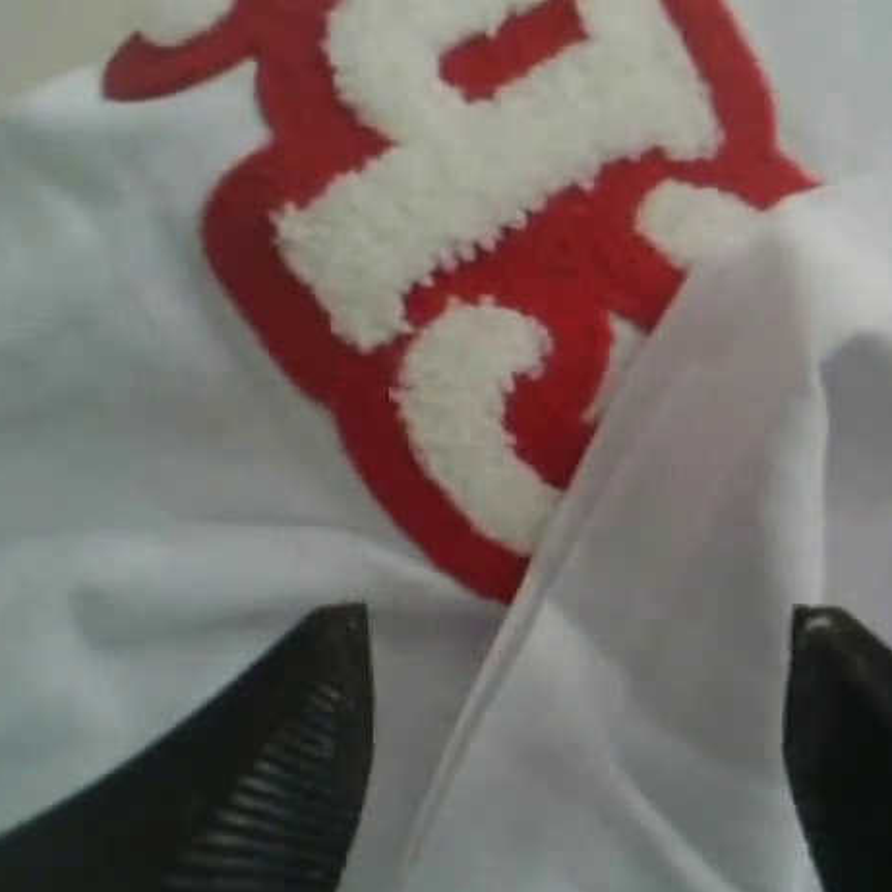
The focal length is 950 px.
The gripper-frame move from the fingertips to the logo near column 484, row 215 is 0.015m to the left, 0.051m up and 0.041m forward.
